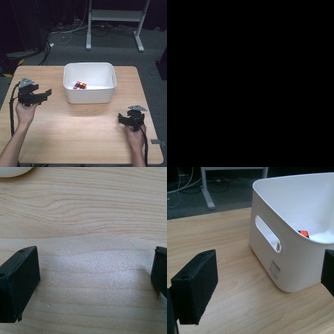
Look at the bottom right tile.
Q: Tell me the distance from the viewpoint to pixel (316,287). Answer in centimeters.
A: Roughly 30.6 centimeters.
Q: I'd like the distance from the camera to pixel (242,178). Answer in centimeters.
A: Roughly 209.1 centimeters.
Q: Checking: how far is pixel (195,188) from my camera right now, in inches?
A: Roughly 70.5 inches.
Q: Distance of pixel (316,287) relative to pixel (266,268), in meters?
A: Roughly 0.112 meters.
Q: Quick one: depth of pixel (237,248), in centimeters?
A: Roughly 35.9 centimeters.
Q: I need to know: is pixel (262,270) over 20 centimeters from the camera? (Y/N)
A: Y.
